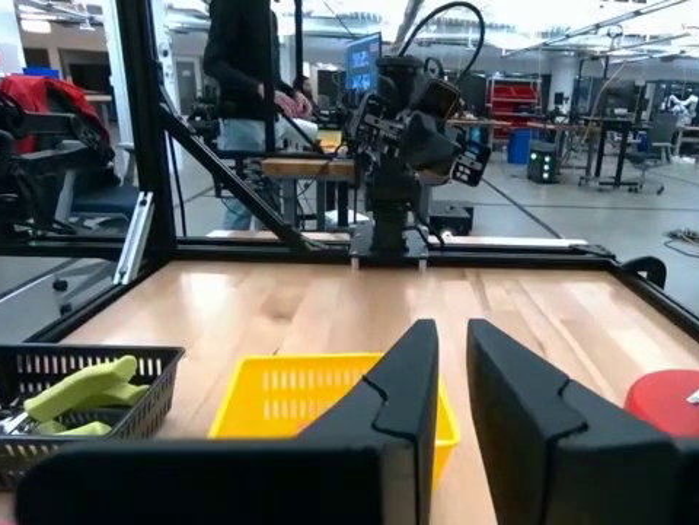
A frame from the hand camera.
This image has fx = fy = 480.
Question: How far is it from the fingertips to the yellow tray at [286, 387]?
Answer: 29.2cm

Question: How far ahead, along the approach direction, is the black tray at [10, 371] from the gripper fingers?
Answer: 22.9cm

Question: Lateral shift needed to align the end effector with the black tray at [10, 371]?
Answer: left by 33.7cm

